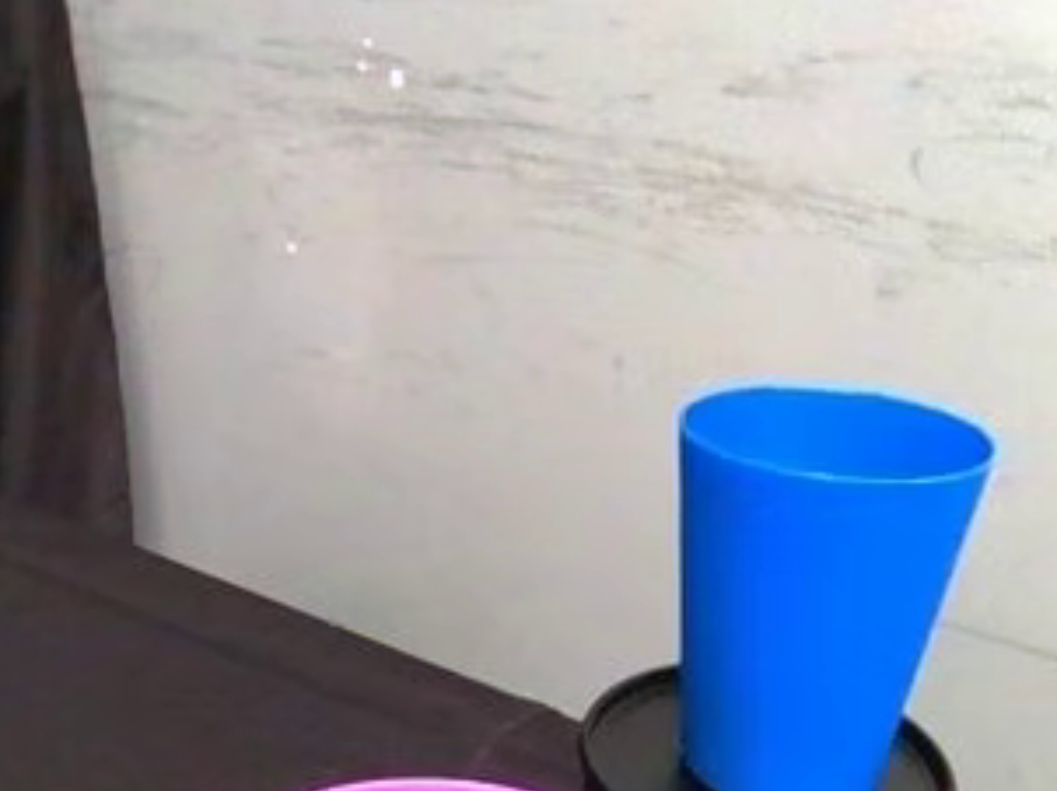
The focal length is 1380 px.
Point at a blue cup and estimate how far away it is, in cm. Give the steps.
Location: (824, 498)
Edges: (683, 593), (938, 609)
Size in the image = sqrt((938 - 683)^2 + (609 - 593)^2) = 256 px
Actual size ≈ 5.0 cm
Depth = focal length * actual size / size in the image = 1380 * 5.0 / 256 = 27.0 cm
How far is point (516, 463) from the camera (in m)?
0.842
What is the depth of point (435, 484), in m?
0.892
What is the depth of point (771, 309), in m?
0.698
